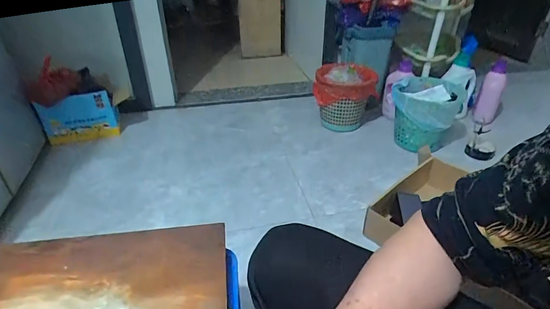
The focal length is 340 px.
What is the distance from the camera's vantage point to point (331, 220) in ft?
3.39

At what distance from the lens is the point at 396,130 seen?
1301mm

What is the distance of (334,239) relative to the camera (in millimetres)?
422

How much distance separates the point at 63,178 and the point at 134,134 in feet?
1.16

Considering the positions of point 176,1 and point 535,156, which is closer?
point 535,156

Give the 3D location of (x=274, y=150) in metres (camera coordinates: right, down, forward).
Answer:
(-0.001, -0.013, 1.246)

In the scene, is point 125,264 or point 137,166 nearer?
point 125,264

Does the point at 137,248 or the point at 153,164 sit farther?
the point at 153,164

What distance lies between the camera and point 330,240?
1.388 ft

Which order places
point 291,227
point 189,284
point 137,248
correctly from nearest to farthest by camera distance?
1. point 291,227
2. point 189,284
3. point 137,248

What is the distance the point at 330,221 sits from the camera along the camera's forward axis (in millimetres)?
1030

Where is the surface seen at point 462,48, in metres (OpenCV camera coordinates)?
(0.789, -0.445, 1.446)

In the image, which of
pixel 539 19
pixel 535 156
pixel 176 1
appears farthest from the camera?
pixel 539 19

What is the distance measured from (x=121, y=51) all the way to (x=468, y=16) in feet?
4.74

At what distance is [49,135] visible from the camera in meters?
1.31

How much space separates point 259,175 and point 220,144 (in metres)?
0.28

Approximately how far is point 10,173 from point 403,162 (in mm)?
1309

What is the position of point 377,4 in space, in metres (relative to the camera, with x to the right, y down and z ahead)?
(0.400, -0.586, 1.339)

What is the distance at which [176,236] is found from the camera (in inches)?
22.39

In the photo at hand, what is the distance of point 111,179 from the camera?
116.7cm

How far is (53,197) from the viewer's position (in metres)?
1.09

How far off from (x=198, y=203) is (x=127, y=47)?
2.612 ft

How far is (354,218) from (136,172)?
74.5cm
